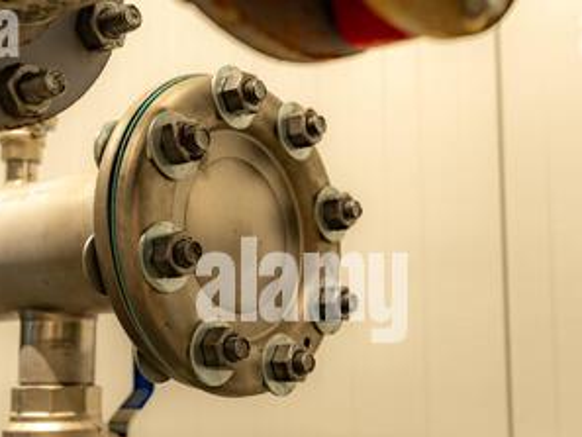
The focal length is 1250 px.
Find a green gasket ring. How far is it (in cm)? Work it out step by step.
Pixel: (114, 194)
Endpoints: (145, 345), (155, 89)
Size in the image = sqrt((155 - 145)^2 + (345 - 89)^2) = 256 px
True size: about 15.4 cm
Distance from the camera = focal length * true size / size in the image = 1250 * 15.4 / 256 = 75.2 cm
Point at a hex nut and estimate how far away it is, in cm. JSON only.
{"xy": [30, 89], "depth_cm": 71.7}
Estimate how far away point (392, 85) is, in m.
1.274
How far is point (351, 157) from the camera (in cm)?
127.8
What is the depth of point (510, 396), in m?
1.192
